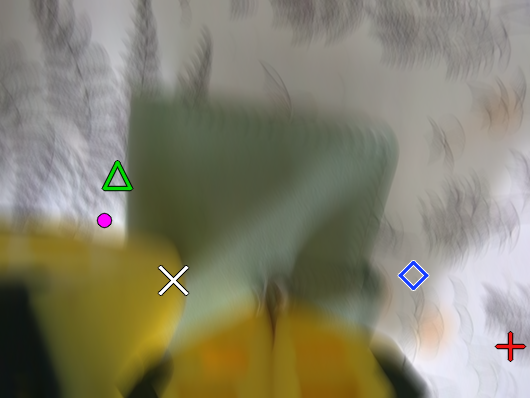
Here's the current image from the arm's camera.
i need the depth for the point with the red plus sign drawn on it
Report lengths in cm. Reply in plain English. The range from the camera to the point with the red plus sign drawn on it is 11.2 cm.
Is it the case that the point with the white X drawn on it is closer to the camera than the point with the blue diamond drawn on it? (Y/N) Y.
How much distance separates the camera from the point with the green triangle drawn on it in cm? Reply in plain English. Looking through the camera, the point with the green triangle drawn on it is about 10.9 cm away.
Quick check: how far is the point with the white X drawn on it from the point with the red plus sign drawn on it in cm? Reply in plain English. The direct distance between the point with the white X drawn on it and the point with the red plus sign drawn on it works out to 11.7 cm.
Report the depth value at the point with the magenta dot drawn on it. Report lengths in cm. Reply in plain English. The z-distance from the camera to the point with the magenta dot drawn on it is 11.5 cm.
